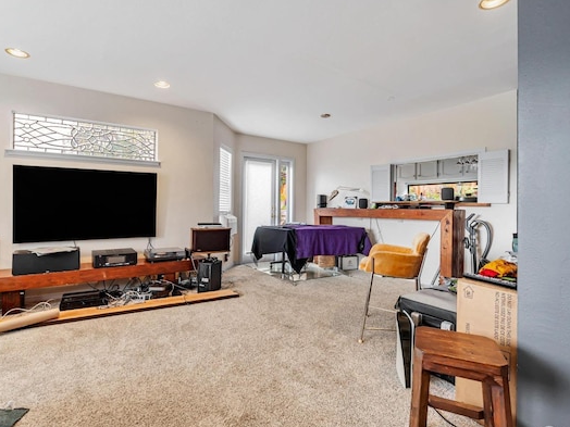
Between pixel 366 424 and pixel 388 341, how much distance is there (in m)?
0.97

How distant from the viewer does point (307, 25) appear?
215 centimetres

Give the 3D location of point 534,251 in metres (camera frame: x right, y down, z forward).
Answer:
(1.05, 0.16, 1.29)

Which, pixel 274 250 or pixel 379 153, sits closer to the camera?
pixel 274 250

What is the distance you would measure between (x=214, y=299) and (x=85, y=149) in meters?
2.35

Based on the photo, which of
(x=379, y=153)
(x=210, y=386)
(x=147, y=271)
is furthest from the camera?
(x=379, y=153)

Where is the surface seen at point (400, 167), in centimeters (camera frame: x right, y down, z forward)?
(183, -73, 474)

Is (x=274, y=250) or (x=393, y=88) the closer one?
(x=393, y=88)

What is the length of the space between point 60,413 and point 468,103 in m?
4.92

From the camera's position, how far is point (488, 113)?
3.68 meters

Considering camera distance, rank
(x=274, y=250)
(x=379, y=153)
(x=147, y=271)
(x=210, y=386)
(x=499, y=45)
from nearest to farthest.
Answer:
(x=210, y=386) → (x=499, y=45) → (x=147, y=271) → (x=274, y=250) → (x=379, y=153)

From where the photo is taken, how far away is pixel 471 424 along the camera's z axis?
147 centimetres

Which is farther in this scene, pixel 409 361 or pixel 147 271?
pixel 147 271

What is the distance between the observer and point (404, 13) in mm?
2047

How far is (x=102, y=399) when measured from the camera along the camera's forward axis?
4.87 ft

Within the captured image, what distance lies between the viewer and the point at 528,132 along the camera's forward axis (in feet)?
4.30

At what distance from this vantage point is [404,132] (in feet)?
15.1

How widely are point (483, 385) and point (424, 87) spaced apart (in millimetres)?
3124

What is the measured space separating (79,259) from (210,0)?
2.74 metres

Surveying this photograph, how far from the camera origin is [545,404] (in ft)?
4.12

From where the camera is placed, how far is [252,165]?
5584 mm

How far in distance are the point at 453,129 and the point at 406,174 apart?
2.95 feet

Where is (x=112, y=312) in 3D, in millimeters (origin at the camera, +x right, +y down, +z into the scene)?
(-1667, 952, 2637)
